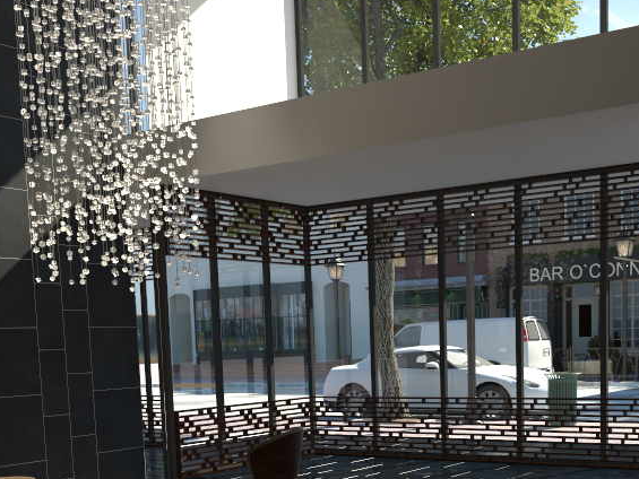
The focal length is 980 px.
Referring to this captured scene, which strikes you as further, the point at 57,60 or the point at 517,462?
the point at 517,462

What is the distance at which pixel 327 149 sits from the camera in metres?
8.35

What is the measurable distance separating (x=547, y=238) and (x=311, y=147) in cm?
262

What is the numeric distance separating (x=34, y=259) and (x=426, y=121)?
11.1ft

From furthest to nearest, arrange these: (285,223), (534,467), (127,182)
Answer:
(285,223), (534,467), (127,182)

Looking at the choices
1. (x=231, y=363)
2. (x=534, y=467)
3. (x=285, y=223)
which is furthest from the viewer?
(x=285, y=223)

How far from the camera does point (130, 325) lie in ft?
29.8

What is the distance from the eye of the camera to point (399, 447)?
33.8 feet

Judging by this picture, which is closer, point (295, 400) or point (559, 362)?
point (559, 362)

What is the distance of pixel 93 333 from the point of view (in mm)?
8719

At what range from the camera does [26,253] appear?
8.27 meters

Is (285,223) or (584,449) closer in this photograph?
(584,449)

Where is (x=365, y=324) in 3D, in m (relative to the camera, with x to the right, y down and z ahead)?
(0.51, 0.93, 10.78)

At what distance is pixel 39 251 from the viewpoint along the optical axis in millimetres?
7605

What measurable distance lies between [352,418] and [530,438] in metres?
2.17

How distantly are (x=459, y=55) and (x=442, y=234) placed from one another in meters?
1.74

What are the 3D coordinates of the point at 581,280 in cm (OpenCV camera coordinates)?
(250, 39, 936)

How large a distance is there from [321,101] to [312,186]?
64.7 inches

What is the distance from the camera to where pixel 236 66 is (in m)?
10.7

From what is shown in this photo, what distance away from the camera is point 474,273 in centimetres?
1004

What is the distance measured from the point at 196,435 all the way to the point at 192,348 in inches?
34.2

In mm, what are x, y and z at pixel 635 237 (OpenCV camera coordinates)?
(2897, -11, 9105)

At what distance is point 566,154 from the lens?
8.60 metres
